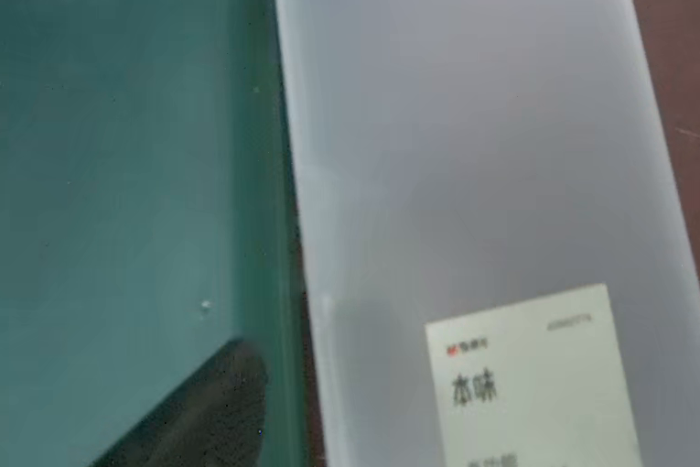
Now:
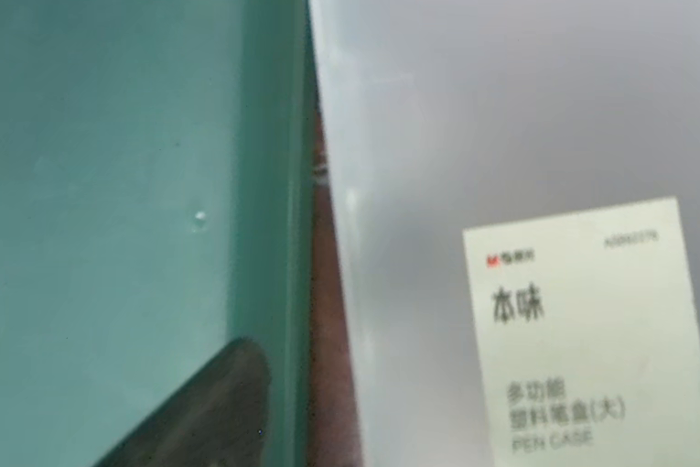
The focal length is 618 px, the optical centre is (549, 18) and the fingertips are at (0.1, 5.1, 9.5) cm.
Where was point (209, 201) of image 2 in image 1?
[213, 290]
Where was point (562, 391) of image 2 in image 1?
[515, 465]
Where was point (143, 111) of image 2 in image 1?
[139, 224]
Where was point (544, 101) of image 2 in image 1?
[493, 206]
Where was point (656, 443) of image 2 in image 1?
out of view
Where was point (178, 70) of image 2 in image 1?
[173, 181]
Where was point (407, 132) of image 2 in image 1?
[375, 241]
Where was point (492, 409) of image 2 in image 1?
out of view
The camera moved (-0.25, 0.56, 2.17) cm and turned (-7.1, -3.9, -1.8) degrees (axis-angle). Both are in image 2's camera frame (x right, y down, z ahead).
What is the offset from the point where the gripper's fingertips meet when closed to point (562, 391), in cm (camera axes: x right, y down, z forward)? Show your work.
Same point in image 1: (515, 465)
Lens distortion: small, but non-square pixels can throw off triangulation
Depth by eye ≈ 9.6 cm
Right of the camera ≈ 0.2 cm
Down from the camera ≈ 5.4 cm
From the fingertips = (right, down, depth) - fingertips = (0.2, 5.4, 9.6) - (0.1, 5.1, 9.5) = (0.1, 0.3, 0.1) cm
Would closing now pinch that exact spot? yes
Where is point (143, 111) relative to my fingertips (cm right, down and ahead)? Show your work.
Same point in image 1: (139, 224)
Lens distortion: small
Without the rotation = (139, 224) rotated by (7.1, 3.9, 1.8) degrees = (204, 124)
Disparity in x = 204 - 143 = 61 px
Pixels from centre = 204 - 549 = -345 px
Depth = (focal length × move right - pixels from centre × move ahead) / disparity = (618 × (-0.25) - (-345) × 2.17) / 61 = (-154.5 - (-748.65)) / 61 = 594.15 / 61 = 9.7 cm
Right of the camera = (x - centre x) × depth / focal length = (143 - 549) × 9.7 / 618 = -6.4 cm
Down from the camera = (y - centre y) × depth / focal length = (111 - 18) × 9.7 / 618 = 1.5 cm
From the fingertips = (right, down, depth) - fingertips = (-6.4, 1.5, 9.7) - (0.1, 5.1, 9.5) = (-6.5, -3.6, 0.2) cm
Would closing now pinch that exact spot? no
